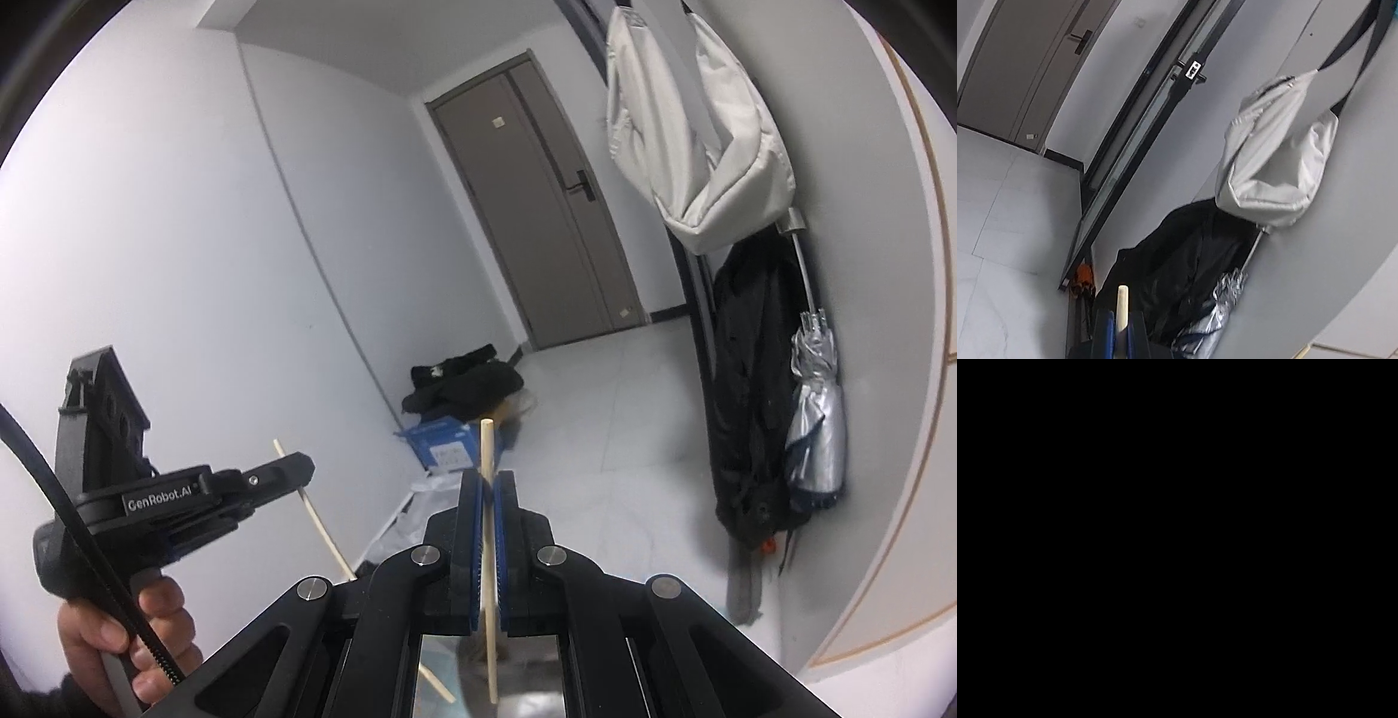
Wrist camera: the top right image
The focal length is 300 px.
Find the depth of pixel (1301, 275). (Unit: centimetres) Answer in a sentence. In camera coordinates, pixel (1301, 275) has a depth of 46.8 centimetres.
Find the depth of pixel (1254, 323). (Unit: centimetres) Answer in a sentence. In camera coordinates, pixel (1254, 323) has a depth of 49.6 centimetres.
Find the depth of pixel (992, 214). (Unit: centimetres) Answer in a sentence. In camera coordinates, pixel (992, 214) has a depth of 125.8 centimetres.
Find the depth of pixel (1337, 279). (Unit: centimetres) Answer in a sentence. In camera coordinates, pixel (1337, 279) has a depth of 41.0 centimetres.
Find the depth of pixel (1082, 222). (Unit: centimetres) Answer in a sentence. In camera coordinates, pixel (1082, 222) has a depth of 158.7 centimetres.
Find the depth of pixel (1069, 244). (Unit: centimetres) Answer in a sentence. In camera coordinates, pixel (1069, 244) has a depth of 143.6 centimetres.
